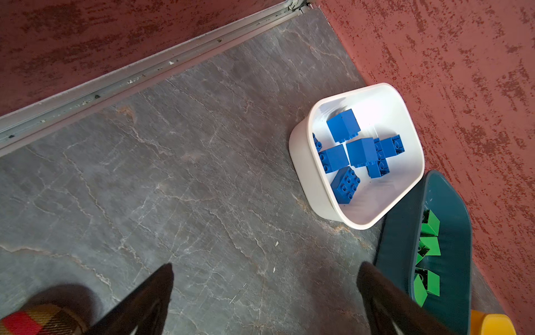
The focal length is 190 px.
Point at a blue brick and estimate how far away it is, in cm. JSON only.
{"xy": [333, 157], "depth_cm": 27.3}
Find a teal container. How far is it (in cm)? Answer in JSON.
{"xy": [433, 194], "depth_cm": 38.5}
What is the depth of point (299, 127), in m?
0.252
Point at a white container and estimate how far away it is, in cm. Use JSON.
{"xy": [376, 102], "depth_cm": 35.0}
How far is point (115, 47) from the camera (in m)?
0.216
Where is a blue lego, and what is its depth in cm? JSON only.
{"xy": [342, 124], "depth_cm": 30.4}
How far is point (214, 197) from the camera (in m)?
0.224
